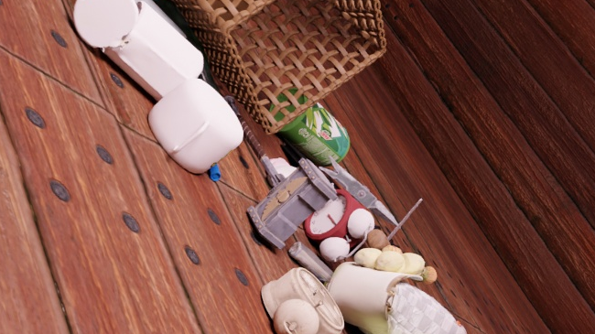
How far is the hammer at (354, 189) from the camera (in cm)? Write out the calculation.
Edges: (328, 167), (396, 224)
Actual span parallel to the image plane ≈ 14.1 cm
Span in the image = √((396 - 328)² + (224 - 167)²) = 89 px
Focal length ≈ 840 px
Depth = focal length · actual span / span in the image = 840 · 14.1 / 89 = 133.1 cm
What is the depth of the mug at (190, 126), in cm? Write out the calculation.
Edges: (169, 91), (222, 159)
Actual span parallel to the image plane ≈ 9.5 cm
Span in the image = √((222 - 169)² + (159 - 91)²) = 86 px
Depth = focal length · actual span / span in the image = 840 · 9.5 / 86 = 92.8 cm
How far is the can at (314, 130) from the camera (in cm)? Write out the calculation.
Edges: (296, 117), (341, 162)
Actual span parallel to the image plane ≈ 10.8 cm
Span in the image = √((341 - 296)² + (162 - 117)²) = 64 px
Depth = focal length · actual span / span in the image = 840 · 10.8 / 64 = 141.8 cm
